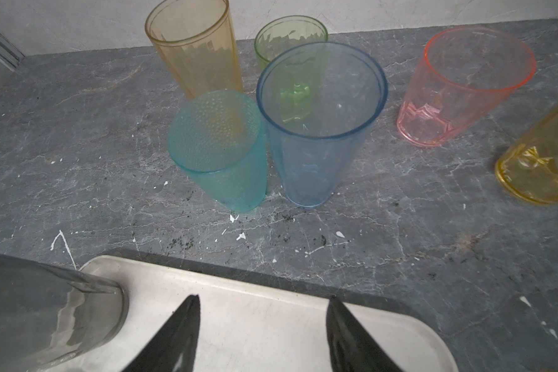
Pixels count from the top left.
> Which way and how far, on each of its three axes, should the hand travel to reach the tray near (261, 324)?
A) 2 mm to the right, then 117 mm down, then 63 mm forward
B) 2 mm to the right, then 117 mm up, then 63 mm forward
A)
